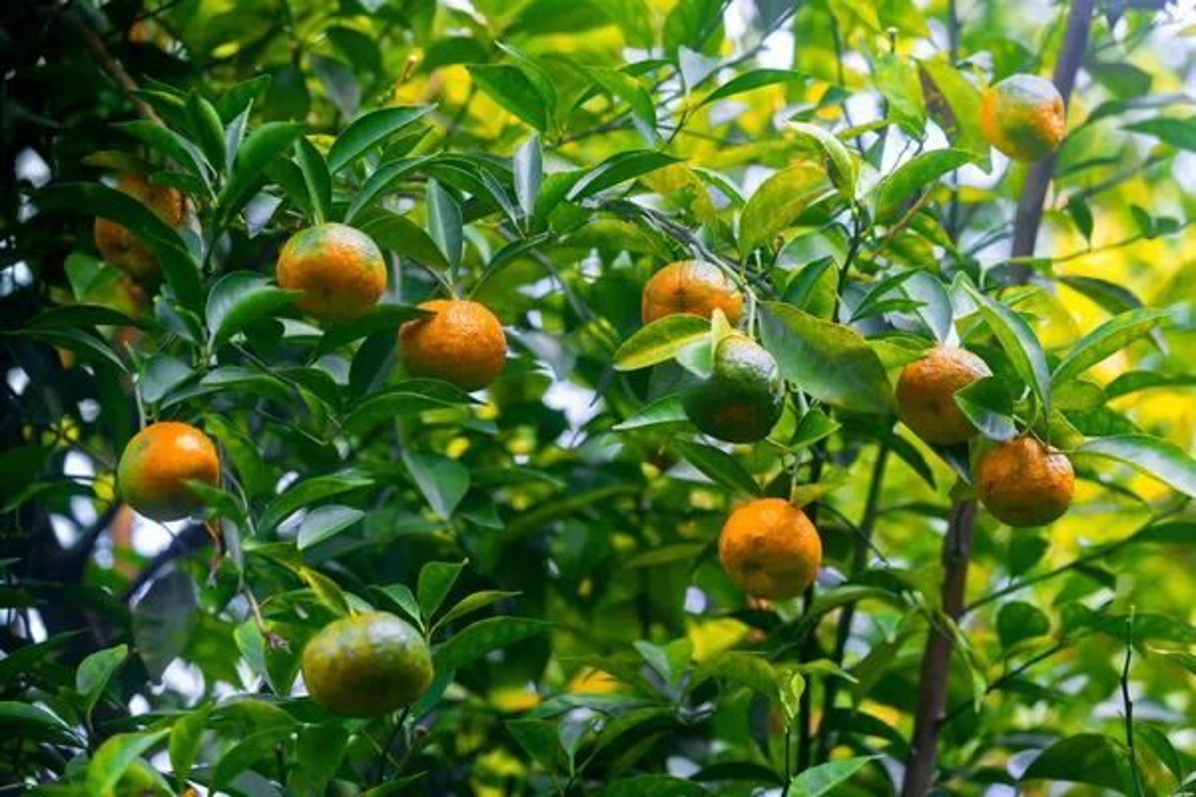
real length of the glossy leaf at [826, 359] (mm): 71
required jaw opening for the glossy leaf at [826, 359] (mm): 33
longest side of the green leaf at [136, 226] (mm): 84
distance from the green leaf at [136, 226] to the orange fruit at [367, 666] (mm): 248
